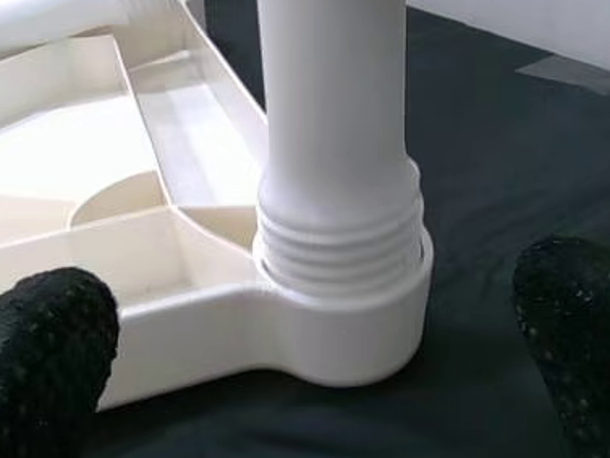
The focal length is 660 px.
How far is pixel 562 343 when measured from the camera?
0.299 ft

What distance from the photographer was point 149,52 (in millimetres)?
422

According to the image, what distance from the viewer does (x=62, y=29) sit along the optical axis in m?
0.398

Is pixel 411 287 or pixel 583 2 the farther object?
pixel 583 2

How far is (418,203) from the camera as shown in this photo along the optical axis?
191 mm

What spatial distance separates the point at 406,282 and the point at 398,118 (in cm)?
4.8

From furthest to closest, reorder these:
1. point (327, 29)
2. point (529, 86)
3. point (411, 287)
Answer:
point (529, 86)
point (411, 287)
point (327, 29)

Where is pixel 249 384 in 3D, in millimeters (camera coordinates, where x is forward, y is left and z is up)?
(214, 19, -50)

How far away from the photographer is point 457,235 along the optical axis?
28.0 centimetres

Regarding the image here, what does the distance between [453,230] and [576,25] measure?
0.767 feet

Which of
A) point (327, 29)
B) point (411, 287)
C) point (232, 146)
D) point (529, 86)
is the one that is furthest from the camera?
point (529, 86)

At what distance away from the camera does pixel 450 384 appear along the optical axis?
210 millimetres

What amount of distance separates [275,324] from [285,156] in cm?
5.4

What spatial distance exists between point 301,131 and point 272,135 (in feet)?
0.042

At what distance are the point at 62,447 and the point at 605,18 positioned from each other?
0.434 metres

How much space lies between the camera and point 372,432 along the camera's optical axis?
196 millimetres

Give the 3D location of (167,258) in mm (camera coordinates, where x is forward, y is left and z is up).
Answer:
(224, 48, -9)

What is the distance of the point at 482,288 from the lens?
249 millimetres

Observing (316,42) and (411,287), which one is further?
(411,287)

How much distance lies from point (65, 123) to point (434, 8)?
12.31 inches

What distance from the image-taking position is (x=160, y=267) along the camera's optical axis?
22.4 cm

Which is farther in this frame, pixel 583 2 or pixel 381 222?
pixel 583 2

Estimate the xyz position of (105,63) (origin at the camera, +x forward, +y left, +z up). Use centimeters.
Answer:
(39.8, 12.3, 10.2)
